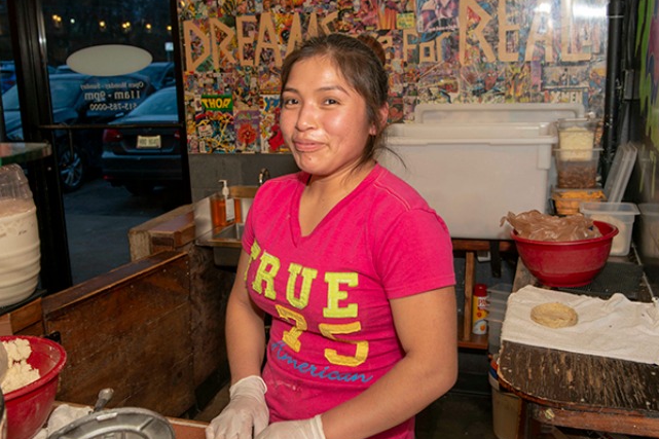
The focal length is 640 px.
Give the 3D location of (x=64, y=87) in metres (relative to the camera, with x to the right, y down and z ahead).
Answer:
(-1.95, -0.97, 4.69)

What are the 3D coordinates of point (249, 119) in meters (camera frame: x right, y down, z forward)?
(-0.51, -0.63, 4.07)

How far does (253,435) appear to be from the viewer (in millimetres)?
1478

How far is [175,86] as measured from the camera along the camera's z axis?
14.5ft

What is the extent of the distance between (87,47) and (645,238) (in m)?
3.87

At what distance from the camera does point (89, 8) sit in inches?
180

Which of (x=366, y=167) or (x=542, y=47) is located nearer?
(x=366, y=167)

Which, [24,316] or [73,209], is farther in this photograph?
[73,209]

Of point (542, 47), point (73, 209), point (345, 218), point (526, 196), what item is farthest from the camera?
point (73, 209)

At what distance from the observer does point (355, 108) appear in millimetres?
1484

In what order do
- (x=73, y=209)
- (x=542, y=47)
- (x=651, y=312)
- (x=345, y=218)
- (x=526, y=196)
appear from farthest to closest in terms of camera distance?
(x=73, y=209)
(x=542, y=47)
(x=526, y=196)
(x=651, y=312)
(x=345, y=218)

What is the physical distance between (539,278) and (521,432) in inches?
22.3

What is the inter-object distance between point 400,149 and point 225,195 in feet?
3.78

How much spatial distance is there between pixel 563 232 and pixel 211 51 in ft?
8.57

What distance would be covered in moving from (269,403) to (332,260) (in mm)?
461

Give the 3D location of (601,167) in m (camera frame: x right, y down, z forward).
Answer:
(1.46, -0.28, 3.48)

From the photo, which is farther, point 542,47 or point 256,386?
point 542,47

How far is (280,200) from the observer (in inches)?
65.4

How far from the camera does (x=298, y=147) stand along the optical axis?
4.87ft

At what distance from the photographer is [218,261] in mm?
3475

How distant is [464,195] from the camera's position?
118 inches

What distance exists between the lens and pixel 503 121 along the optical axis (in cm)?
355

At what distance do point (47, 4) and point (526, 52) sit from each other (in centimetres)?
334
